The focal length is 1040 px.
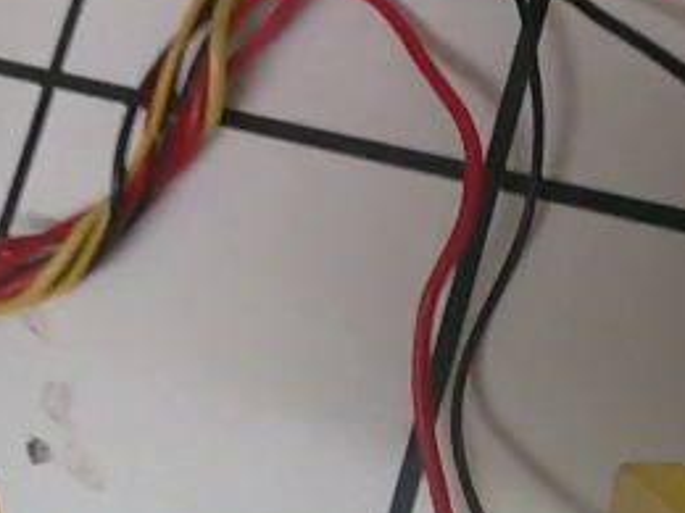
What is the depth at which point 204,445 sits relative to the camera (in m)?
0.195

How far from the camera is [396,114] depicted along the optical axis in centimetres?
19.0

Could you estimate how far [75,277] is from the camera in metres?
0.207

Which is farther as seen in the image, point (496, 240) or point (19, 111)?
point (19, 111)

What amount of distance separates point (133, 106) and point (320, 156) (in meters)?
0.044

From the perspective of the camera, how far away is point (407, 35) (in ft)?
0.625

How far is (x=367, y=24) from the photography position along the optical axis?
195 mm

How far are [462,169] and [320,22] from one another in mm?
42

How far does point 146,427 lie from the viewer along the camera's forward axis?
0.200 m

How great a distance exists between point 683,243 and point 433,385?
47mm

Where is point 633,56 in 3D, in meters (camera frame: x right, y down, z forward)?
(0.049, -0.034, 0.176)

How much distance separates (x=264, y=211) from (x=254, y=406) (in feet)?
0.118

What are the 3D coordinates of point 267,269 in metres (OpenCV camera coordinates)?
(-0.014, 0.002, 0.195)

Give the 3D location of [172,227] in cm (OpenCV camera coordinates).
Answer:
(-3.4, -0.6, 20.4)

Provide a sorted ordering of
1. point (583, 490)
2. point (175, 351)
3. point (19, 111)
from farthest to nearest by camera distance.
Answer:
point (19, 111)
point (175, 351)
point (583, 490)

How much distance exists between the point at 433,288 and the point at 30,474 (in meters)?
0.090

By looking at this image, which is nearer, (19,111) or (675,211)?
(675,211)

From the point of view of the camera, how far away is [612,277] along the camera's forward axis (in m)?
0.173

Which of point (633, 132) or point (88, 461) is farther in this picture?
point (88, 461)

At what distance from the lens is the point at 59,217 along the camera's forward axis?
0.703ft

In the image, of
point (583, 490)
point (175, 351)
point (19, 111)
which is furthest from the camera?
point (19, 111)

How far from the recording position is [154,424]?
7.86 inches

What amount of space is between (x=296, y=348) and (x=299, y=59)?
2.17 inches
